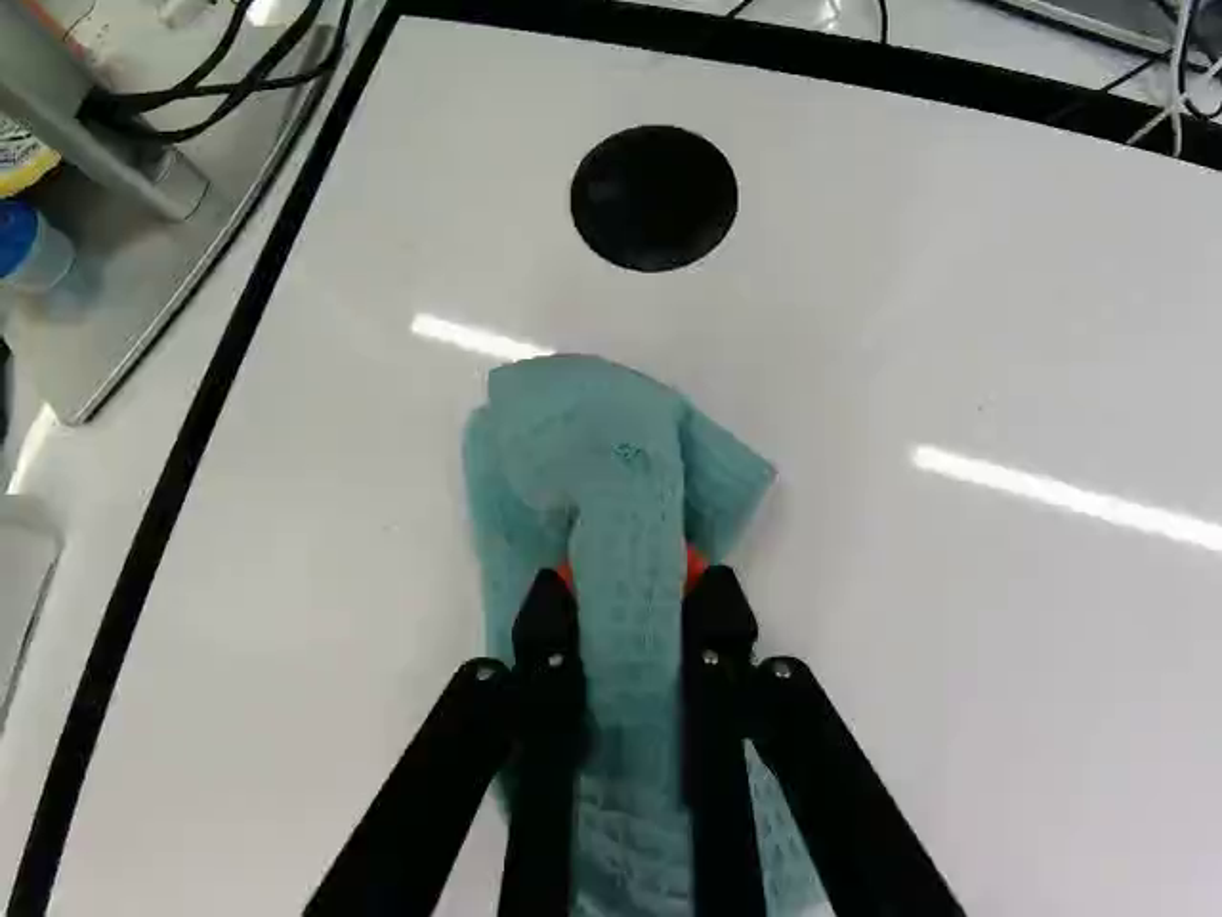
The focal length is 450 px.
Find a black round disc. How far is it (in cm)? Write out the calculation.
Pixel: (655, 190)
Edges: (571, 199), (736, 199)
Size in pixels = 736 - 571 = 165 px
True size ≈ 8.8 cm
Depth = focal length * true size / size in pixels = 450 * 8.8 / 165 = 24.0 cm
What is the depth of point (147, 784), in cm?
19.8
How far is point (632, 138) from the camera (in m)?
0.249
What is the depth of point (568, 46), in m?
0.262
